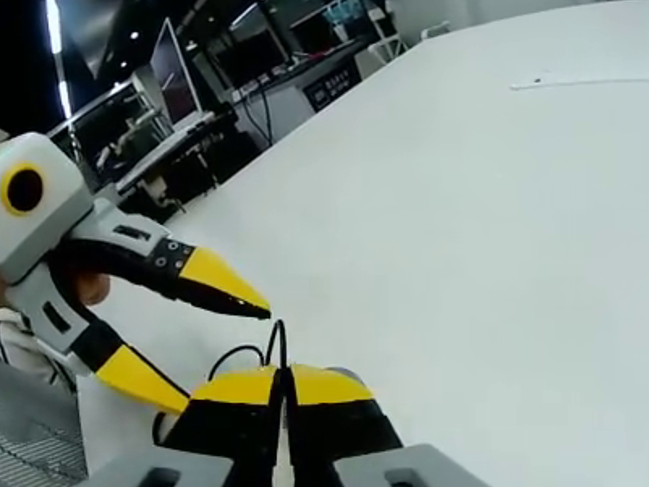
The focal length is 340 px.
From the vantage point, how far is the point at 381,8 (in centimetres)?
187.2

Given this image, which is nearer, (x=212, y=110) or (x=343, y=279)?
(x=343, y=279)

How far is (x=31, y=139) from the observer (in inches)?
4.84

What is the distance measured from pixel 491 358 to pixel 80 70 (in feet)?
16.19

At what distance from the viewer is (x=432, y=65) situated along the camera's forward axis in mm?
620

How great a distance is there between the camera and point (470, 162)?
0.28 m

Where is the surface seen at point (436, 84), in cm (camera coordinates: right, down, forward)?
(19.2, -25.2, 50.2)

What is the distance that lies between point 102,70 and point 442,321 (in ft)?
3.35

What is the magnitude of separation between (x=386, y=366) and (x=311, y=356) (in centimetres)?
4.8

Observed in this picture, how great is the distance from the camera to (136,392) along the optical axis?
0.12m

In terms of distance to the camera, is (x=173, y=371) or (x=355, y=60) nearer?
(x=173, y=371)

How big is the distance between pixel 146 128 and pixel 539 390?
4055mm

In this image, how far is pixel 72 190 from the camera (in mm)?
154

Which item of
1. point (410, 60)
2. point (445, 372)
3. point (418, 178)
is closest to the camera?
point (445, 372)

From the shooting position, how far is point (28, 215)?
0.13 metres

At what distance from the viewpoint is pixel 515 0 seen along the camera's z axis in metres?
0.81

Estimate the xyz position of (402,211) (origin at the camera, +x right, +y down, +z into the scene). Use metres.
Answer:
(0.064, -0.025, 0.274)

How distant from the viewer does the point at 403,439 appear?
0.13m

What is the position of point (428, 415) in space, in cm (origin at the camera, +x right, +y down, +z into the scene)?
(4.8, 7.6, 13.5)

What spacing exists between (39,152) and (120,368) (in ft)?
0.39

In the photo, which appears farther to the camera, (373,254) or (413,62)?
(413,62)

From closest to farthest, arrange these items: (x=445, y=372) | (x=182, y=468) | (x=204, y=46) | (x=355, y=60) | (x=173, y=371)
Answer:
(x=182, y=468)
(x=445, y=372)
(x=173, y=371)
(x=355, y=60)
(x=204, y=46)

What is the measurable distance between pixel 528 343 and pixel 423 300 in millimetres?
70
